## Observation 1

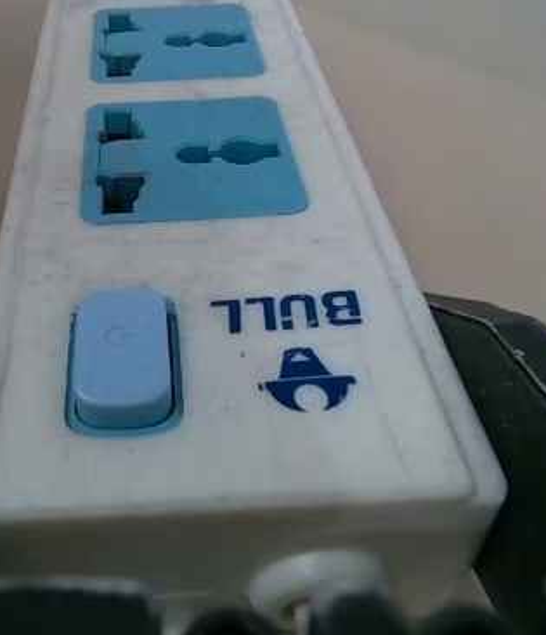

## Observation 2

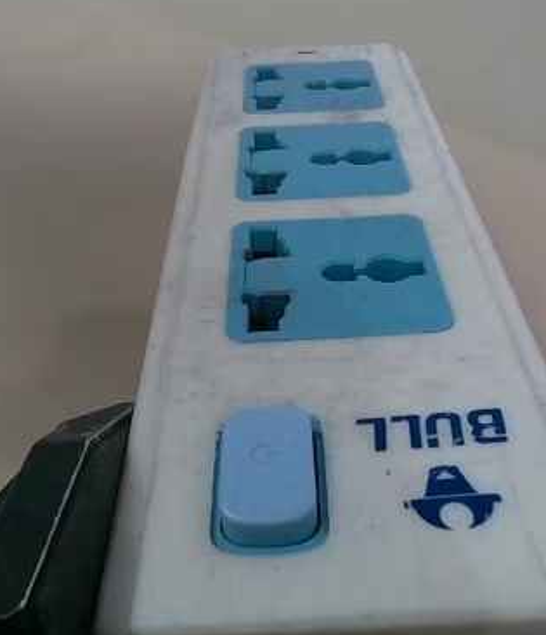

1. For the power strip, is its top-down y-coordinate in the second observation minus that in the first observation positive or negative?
positive
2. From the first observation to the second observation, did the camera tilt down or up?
up
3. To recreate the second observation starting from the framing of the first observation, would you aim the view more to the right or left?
left
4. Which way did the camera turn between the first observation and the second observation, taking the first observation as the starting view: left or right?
left
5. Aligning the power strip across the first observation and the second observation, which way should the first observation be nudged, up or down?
down
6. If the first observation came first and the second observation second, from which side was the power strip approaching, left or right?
left
